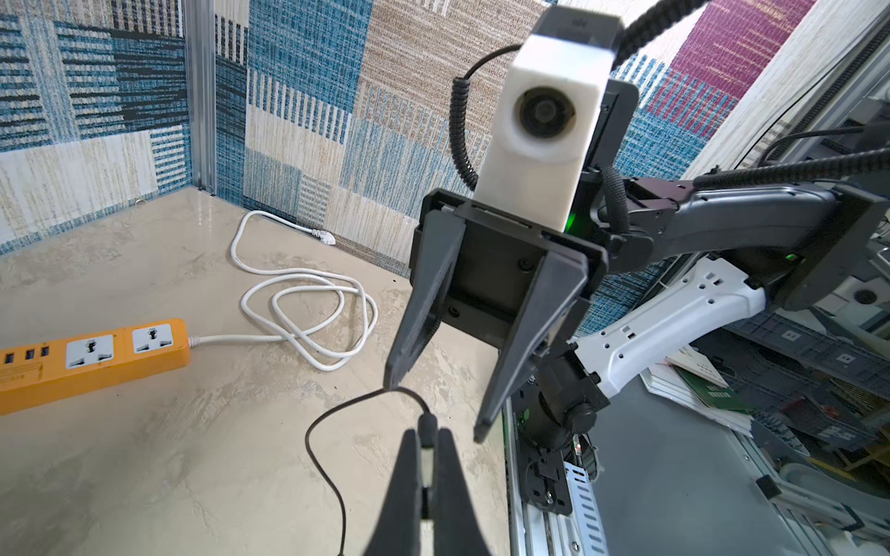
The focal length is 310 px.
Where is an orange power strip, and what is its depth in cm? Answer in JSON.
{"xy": [79, 363], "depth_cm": 31.2}
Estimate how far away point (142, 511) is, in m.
0.27
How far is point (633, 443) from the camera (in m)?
0.54
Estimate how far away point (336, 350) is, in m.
0.47
